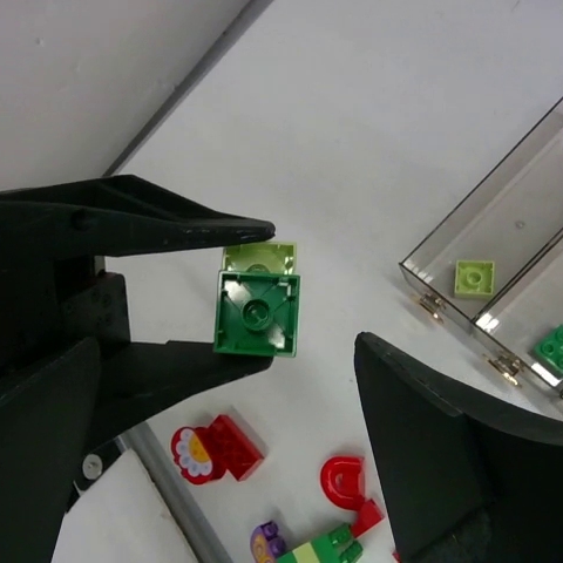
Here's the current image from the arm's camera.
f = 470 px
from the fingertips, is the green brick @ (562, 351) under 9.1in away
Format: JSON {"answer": false}
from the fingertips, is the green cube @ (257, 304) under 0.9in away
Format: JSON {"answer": false}
